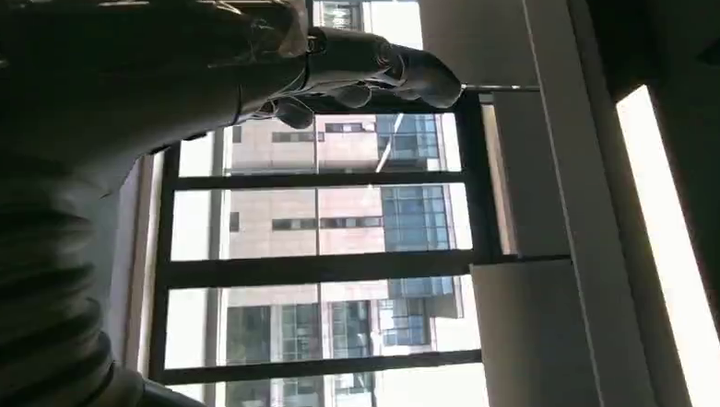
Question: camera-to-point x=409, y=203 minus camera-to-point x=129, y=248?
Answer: 0.52 m

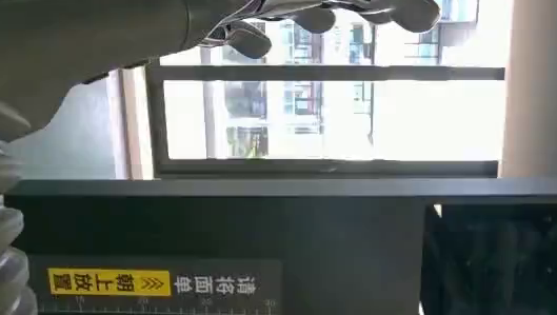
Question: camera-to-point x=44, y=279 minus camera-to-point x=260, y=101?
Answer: -2.11 m

